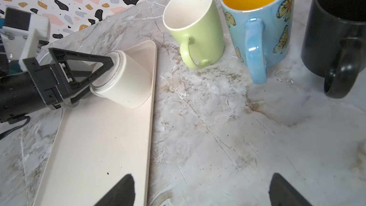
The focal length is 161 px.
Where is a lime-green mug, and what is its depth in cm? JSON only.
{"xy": [194, 27], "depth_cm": 21.8}
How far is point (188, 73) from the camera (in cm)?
32.0
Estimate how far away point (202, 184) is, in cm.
22.8
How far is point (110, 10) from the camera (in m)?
0.57
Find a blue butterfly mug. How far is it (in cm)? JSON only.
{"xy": [259, 13], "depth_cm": 16.8}
